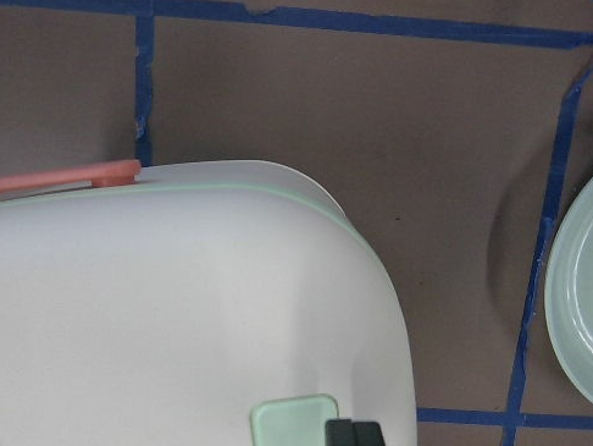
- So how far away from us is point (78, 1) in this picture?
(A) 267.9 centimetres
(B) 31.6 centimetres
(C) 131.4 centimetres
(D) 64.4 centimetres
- (B) 31.6 centimetres
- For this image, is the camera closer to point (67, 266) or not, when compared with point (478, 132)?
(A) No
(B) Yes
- (B) Yes
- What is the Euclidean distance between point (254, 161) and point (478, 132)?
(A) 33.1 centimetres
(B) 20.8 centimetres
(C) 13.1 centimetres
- (C) 13.1 centimetres
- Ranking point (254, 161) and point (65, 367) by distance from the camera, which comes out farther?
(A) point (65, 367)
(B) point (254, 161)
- (B) point (254, 161)
